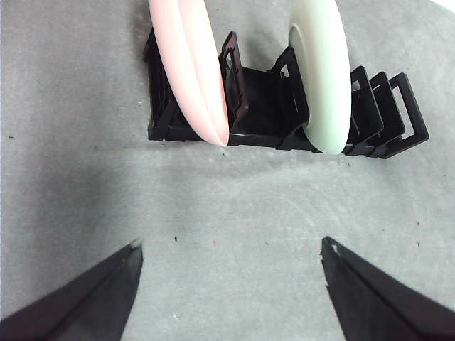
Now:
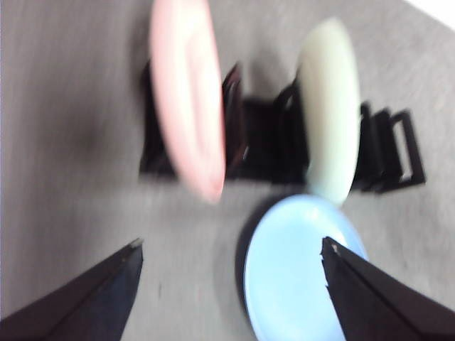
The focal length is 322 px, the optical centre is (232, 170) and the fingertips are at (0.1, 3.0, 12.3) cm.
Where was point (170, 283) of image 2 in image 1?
[185, 235]
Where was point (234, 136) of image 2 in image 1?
[235, 99]
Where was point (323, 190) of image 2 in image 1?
[323, 142]
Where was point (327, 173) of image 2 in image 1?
[324, 124]
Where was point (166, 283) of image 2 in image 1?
[181, 235]
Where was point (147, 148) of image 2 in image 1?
[154, 111]
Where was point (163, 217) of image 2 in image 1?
[174, 177]
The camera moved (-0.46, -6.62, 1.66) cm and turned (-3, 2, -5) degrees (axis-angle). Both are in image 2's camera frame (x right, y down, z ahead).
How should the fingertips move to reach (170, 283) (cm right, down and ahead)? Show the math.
In image 1: (185, 235)
Lens distortion: small
Without the rotation = (185, 235) rotated by (3, -2, 5) degrees = (169, 213)
Parallax in y = 213 - 283 = -70 px
Pixels from centre = 213 - 170 = 43 px
Depth = (focal length * move down - pixels from centre * move ahead) / parallax = (322 * (-6.62) - 43 * 1.66) / (-70) = (-2131.64 - 71.38) / (-70) = -2203.02 / (-70) = 31.5 cm
Right of the camera = (x - centre x) * depth / focal length = (170 - 232) * 31.5 / 322 = -6.1 cm
Down from the camera = (y - centre y) * depth / focal length = (283 - 170) * 31.5 / 322 = 11.1 cm
From the fingertips = (right, down, depth) - fingertips = (-6.1, 11.1, 31.5) - (0.1, 3.0, 12.3) = (-6.2, 8.1, 19.2) cm
Is that point where the fingertips would close? no
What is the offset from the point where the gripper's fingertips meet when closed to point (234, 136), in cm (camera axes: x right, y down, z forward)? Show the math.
In image 1: (235, 99)
Lens distortion: small
Without the rotation = (235, 99) rotated by (3, -2, 5) degrees = (231, 81)
Parallax in y = 81 - 136 = -55 px
Pixels from centre = 81 - 170 = -89 px
Depth = (focal length * move down - pixels from centre * move ahead) / parallax = (322 * (-6.62) - (-89) * 1.66) / (-55) = (-2131.64 - (-147.74)) / (-55) = -1983.9 / (-55) = 36.1 cm
Right of the camera: about 0.1 cm
Down from the camera: about -3.9 cm
From the fingertips = (right, down, depth) - fingertips = (0.1, -3.9, 36.1) - (0.1, 3.0, 12.3) = (0.0, -6.9, 23.8) cm
Is that point where the fingertips would close? no
